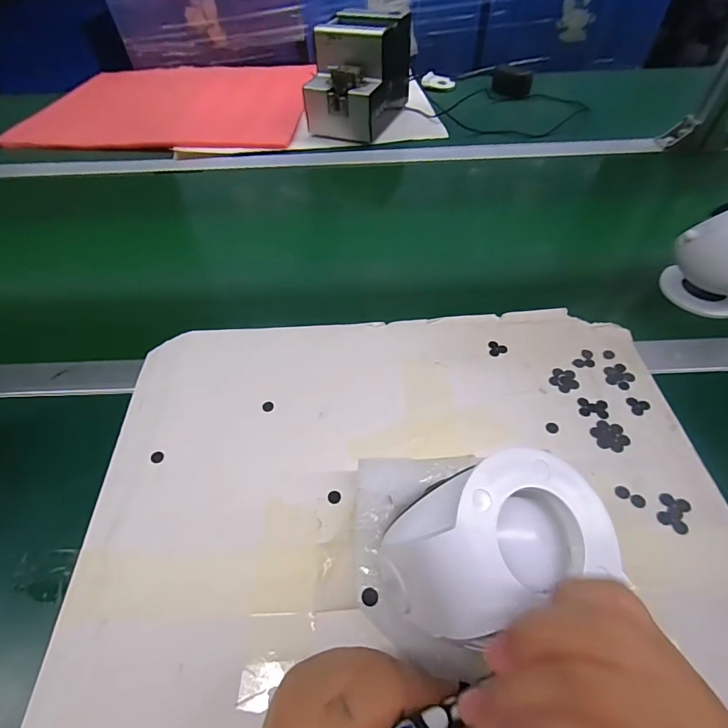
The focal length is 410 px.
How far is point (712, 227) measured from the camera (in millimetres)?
400

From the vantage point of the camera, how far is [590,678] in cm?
13.2

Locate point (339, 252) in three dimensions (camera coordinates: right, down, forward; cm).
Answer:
(-7.8, -34.1, 125.7)

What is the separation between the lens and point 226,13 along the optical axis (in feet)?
2.931

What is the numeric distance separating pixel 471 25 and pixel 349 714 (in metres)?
1.209

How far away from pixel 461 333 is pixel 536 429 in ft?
0.405

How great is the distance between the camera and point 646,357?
1.819 feet

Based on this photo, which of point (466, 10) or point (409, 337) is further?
point (466, 10)

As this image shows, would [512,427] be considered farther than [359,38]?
No

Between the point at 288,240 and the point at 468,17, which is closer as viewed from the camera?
the point at 468,17

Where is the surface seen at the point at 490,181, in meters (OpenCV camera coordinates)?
(0.353, -0.509, 1.152)

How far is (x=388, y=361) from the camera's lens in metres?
0.408

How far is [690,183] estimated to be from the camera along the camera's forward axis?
2.494ft

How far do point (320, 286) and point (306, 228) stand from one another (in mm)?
181

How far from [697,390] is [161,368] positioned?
61.2cm

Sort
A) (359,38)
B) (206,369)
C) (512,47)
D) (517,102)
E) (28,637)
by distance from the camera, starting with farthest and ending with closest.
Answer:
(512,47) → (517,102) → (359,38) → (206,369) → (28,637)

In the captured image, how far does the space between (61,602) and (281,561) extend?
15.6 centimetres

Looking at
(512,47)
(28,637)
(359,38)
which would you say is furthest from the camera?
(512,47)

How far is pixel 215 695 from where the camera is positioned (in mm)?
256

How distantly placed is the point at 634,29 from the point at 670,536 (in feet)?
3.894

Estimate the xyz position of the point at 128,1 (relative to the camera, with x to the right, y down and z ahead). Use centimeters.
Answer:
(-49.8, -76.6, 85.8)

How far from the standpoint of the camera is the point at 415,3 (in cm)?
89.8

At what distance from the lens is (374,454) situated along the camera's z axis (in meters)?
0.360
